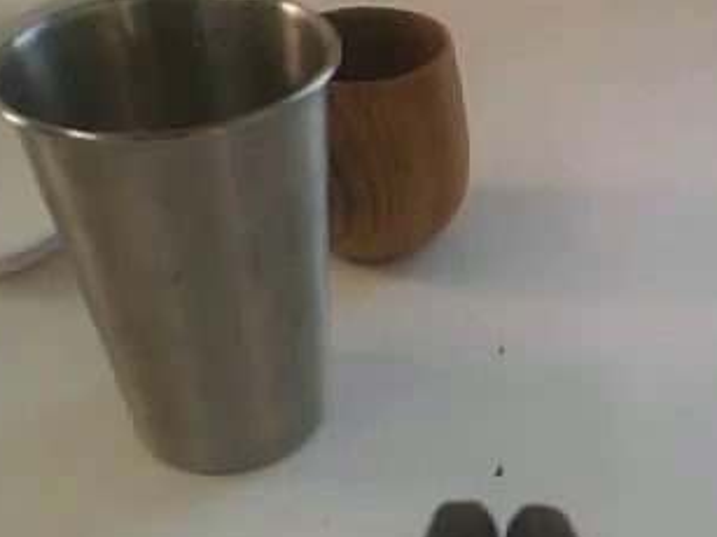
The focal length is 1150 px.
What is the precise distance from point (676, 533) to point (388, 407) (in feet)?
0.331

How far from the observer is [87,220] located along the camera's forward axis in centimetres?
28.4

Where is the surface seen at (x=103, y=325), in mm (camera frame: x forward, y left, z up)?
(320, 68, -16)

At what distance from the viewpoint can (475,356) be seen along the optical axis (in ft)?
1.272

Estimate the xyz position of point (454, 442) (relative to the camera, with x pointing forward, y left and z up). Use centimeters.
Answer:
(35.2, -2.9, -5.4)

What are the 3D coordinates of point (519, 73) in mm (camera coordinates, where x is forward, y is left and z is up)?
(574, -81, 98)

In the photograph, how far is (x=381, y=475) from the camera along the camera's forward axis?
343 mm

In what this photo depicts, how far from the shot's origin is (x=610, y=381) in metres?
0.370

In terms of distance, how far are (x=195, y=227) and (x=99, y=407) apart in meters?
0.120

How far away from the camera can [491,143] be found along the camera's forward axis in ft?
1.690

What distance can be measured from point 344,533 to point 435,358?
0.273 ft

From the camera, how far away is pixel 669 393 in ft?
1.191

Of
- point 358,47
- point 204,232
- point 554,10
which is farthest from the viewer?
point 554,10

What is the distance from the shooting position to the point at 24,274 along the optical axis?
17.66 inches

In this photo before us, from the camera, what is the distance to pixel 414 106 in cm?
39.4

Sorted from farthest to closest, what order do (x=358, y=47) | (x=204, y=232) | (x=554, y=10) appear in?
(x=554, y=10)
(x=358, y=47)
(x=204, y=232)

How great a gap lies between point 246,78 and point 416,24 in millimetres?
106

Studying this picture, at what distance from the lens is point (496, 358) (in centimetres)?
38.6

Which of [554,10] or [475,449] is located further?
[554,10]

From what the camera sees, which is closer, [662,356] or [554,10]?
[662,356]

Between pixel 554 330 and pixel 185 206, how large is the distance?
164 millimetres

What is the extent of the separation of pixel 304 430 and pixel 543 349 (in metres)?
0.089

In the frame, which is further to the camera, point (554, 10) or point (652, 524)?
point (554, 10)
